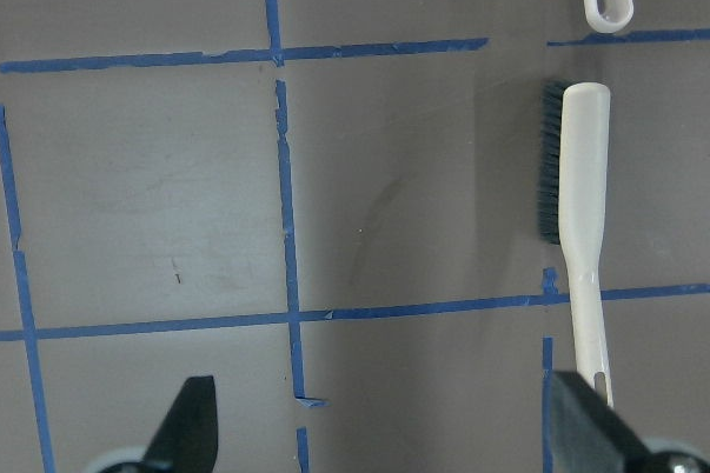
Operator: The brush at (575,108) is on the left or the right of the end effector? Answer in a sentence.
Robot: The side of the gripper that the brush at (575,108) is on is the right.
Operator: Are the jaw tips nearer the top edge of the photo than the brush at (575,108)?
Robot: No.
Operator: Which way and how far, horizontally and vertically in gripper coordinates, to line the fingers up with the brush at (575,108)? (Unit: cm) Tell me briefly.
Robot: Move 17.7 cm to the right and 9.3 cm up.
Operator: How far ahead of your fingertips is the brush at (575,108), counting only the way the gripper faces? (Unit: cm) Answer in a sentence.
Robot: Ignoring sideways offset, the brush at (575,108) is ahead of the fingertips along the gripper's axis by 29.3 cm.
